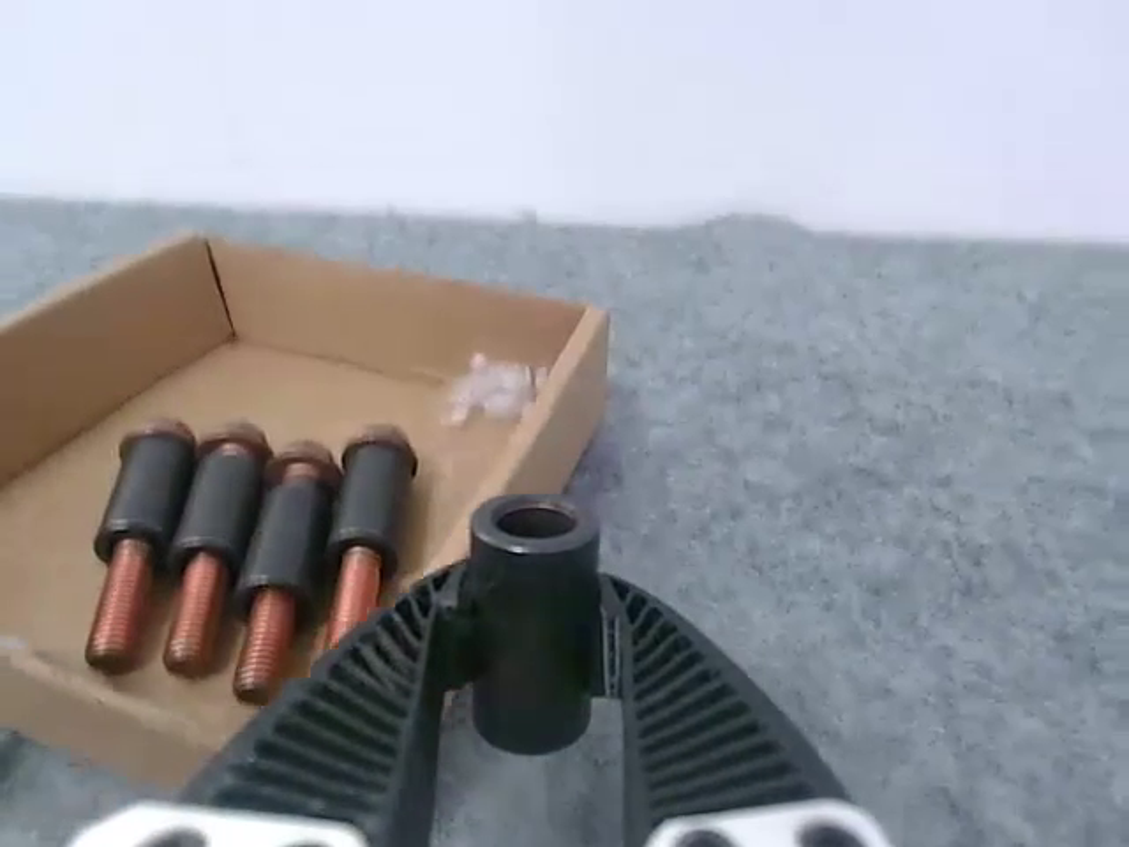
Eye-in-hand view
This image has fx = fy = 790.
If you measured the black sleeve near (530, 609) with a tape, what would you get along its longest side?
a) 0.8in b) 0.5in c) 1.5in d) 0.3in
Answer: c
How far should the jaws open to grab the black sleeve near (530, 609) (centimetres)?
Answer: 1.8cm
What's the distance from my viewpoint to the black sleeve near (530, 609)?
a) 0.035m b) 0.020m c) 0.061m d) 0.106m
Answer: d
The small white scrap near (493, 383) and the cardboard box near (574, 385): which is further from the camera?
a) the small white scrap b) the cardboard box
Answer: a
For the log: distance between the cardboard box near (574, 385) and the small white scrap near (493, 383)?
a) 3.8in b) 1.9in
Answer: b
